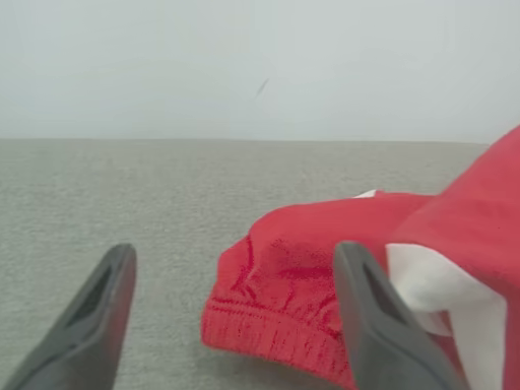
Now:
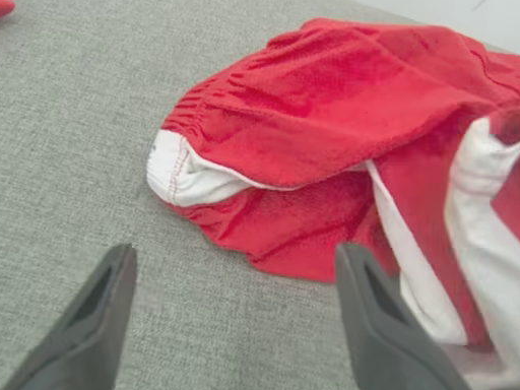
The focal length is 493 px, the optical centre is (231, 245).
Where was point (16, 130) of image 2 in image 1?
out of view
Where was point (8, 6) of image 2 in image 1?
out of view
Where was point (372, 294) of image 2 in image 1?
on the gripper
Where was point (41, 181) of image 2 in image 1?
out of view
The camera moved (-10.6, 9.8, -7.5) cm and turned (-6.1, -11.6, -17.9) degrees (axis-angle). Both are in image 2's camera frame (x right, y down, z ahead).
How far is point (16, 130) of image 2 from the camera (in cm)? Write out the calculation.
In image 1: out of view, so can't triangulate
Depth by eye ≈ 20.2 cm
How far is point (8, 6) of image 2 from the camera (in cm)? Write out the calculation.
In image 1: out of view, so can't triangulate
Depth by eye ≈ 24.0 cm
